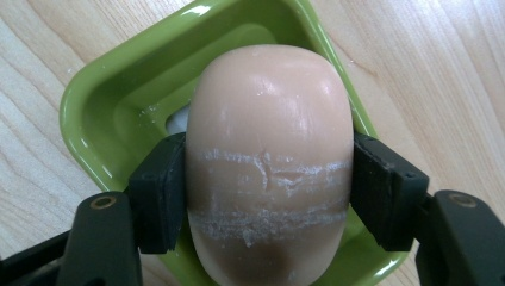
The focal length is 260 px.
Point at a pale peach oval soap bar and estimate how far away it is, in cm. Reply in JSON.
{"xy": [268, 140], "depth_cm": 7.3}
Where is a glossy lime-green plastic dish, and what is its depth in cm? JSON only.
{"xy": [132, 87], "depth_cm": 9.7}
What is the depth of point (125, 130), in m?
0.103
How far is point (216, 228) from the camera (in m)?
0.081
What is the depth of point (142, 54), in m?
0.082
